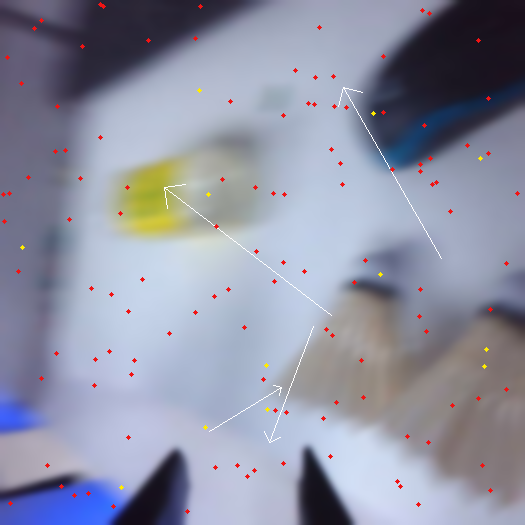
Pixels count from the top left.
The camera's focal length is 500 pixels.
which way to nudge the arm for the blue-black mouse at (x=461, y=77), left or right right
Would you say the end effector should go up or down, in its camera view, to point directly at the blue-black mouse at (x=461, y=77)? up
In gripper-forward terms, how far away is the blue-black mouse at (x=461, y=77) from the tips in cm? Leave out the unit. 16.5
